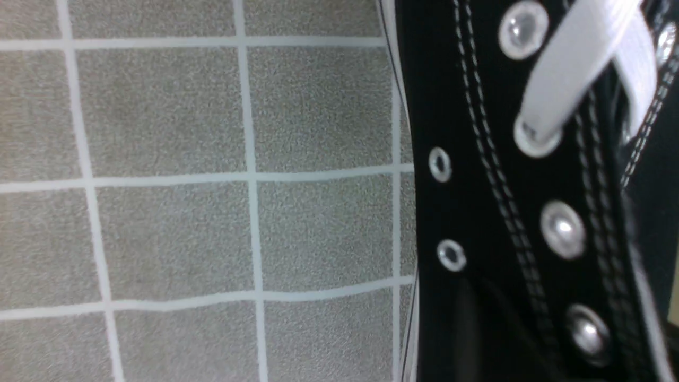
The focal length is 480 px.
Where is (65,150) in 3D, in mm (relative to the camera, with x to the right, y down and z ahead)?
(-84, -14, 147)

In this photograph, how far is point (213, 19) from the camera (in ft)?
0.476

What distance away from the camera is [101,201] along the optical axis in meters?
0.151

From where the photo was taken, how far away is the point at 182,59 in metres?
0.146

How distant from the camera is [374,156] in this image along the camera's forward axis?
6.39 inches

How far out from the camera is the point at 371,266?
171 millimetres

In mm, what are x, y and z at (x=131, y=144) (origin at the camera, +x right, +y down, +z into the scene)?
(-65, -16, 149)

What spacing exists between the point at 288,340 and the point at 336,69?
96mm

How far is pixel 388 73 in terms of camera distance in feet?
0.515

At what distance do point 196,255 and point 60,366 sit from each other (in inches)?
2.32

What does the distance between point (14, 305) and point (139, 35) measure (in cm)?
9.5

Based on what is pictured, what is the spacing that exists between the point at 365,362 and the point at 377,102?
96 millimetres

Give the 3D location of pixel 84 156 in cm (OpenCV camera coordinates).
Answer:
(-7.9, -1.2, 14.8)

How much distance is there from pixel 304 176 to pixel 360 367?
76 millimetres

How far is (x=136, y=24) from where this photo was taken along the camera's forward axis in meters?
0.142

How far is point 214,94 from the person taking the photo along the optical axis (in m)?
0.150

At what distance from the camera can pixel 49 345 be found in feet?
0.521

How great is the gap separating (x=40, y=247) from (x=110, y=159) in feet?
0.118
